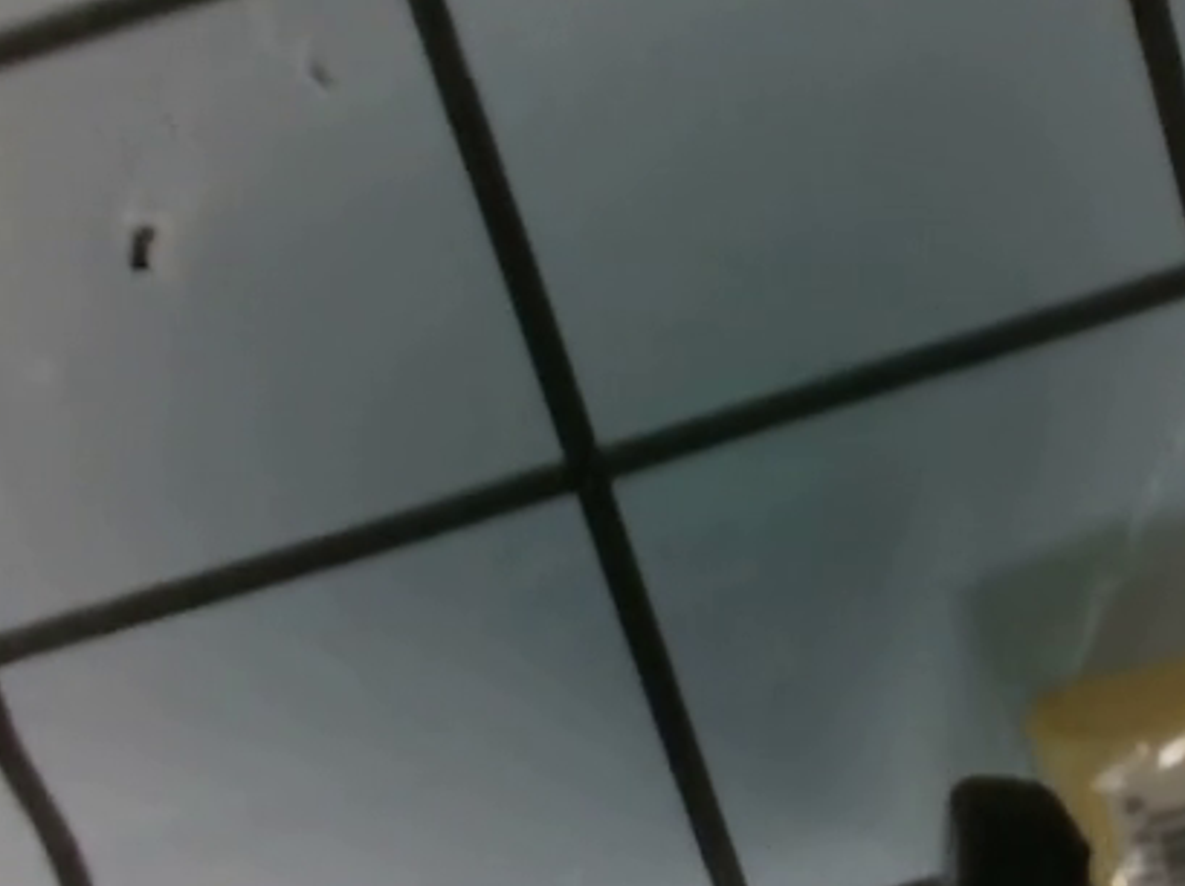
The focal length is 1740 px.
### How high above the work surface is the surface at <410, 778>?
Roughly 0.0 centimeters.

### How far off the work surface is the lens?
Roughly 13.6 centimeters.

